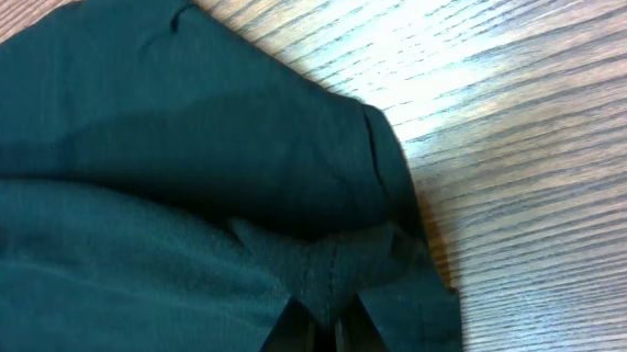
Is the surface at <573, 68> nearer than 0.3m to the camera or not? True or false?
true
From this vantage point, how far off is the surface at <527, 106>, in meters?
about 0.152m
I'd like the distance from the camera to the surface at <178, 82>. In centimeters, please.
about 20.0cm
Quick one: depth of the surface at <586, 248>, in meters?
about 0.155m
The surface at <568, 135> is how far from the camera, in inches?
about 5.9in
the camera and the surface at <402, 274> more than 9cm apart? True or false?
true
